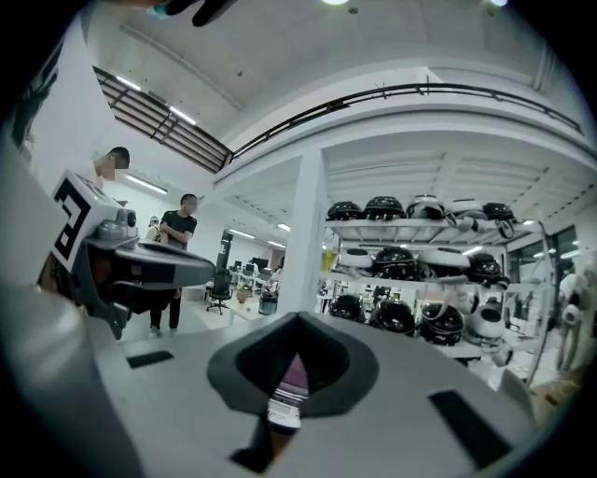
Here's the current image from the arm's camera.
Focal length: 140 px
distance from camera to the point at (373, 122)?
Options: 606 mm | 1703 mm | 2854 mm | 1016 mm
1016 mm

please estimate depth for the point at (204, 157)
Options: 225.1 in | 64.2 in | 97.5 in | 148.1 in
97.5 in

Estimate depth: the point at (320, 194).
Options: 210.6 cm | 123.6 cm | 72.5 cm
123.6 cm

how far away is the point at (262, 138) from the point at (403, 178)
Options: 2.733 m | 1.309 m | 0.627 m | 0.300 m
2.733 m

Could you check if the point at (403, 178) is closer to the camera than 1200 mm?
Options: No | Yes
No

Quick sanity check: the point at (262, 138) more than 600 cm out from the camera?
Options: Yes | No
No

